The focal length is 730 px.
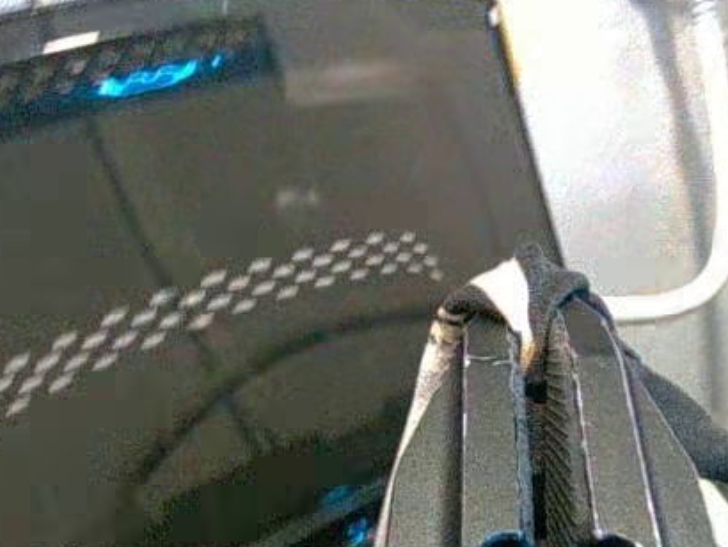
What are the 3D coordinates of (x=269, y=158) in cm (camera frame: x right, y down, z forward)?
(-4.6, -5.7, 35.7)

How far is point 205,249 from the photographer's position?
13.79 inches

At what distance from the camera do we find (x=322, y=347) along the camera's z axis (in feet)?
1.241

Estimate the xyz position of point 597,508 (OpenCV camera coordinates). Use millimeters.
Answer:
(22, 23, 68)

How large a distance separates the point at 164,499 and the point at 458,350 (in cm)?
30.1

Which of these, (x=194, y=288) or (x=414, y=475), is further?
(x=194, y=288)

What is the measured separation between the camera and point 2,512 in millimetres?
332

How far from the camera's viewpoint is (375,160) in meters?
0.376

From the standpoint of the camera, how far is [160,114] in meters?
0.337

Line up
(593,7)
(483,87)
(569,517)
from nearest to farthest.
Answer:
(569,517) < (483,87) < (593,7)

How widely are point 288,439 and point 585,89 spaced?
415 millimetres

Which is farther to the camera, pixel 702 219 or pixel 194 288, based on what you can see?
pixel 702 219

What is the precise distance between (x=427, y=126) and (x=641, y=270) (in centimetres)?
37.3

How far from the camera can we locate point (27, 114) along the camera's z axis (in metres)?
0.318

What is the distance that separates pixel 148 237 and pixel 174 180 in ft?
0.095

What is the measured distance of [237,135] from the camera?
0.351 meters

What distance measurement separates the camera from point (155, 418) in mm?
352
